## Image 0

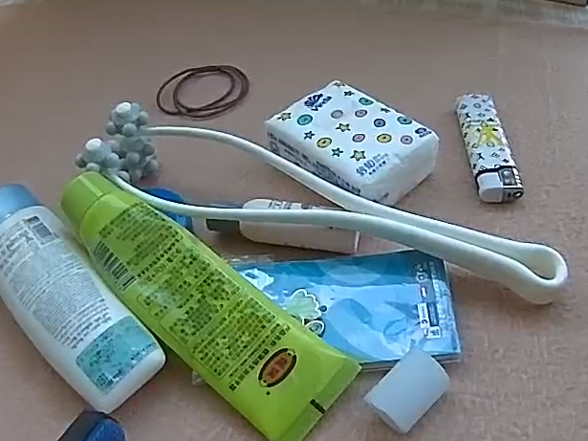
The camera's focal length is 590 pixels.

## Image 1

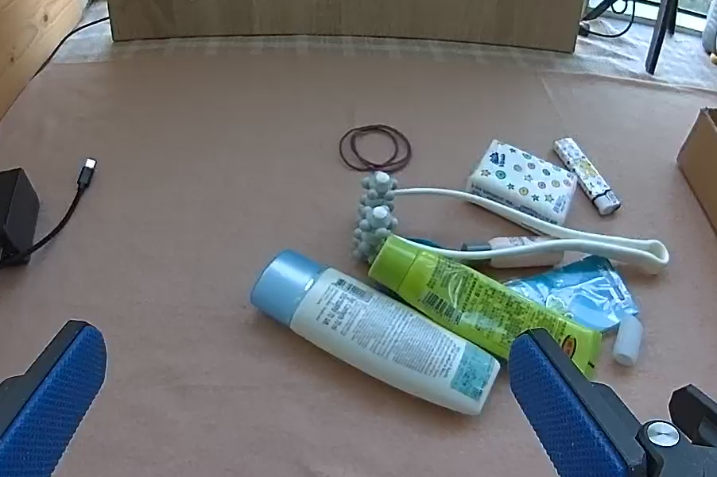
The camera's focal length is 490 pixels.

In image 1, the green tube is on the right.
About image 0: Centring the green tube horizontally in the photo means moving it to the right.
